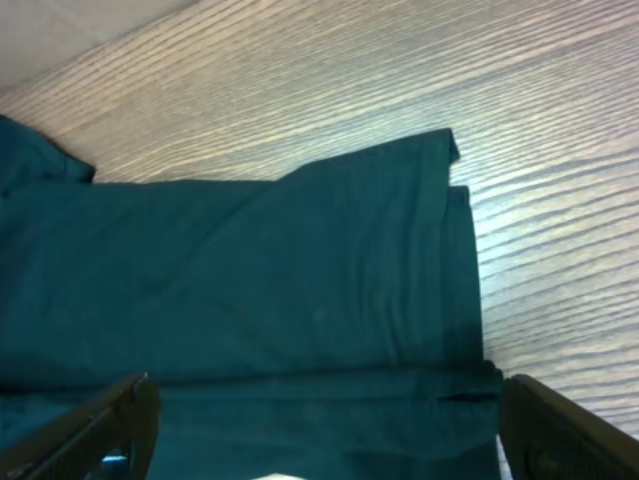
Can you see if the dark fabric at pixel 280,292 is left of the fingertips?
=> Yes
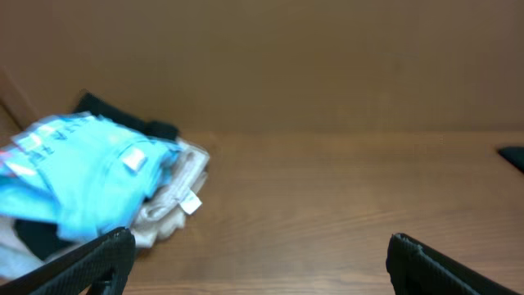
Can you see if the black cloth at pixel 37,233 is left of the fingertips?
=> Yes
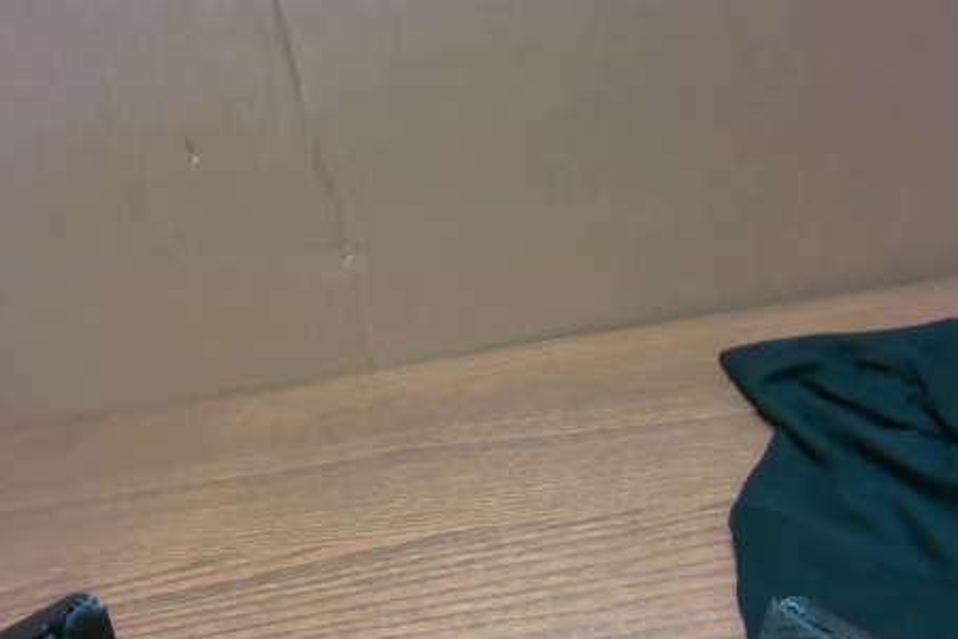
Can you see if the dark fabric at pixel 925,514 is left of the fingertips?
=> No
